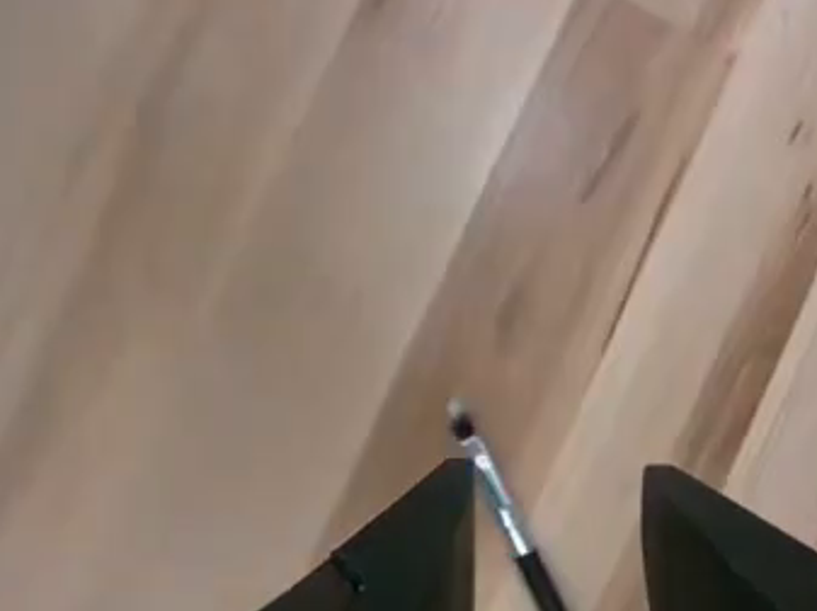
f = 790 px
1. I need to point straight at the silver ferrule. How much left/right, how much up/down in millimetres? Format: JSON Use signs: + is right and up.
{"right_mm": -4, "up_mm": -45}
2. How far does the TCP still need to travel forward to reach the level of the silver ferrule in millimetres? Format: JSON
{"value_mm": 71}
